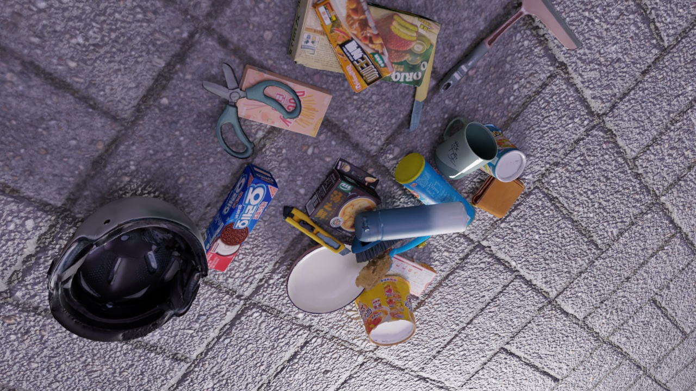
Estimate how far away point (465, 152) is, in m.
0.955
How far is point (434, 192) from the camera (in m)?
1.018
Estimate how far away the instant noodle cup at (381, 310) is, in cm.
113.7
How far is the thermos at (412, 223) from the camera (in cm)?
99.6
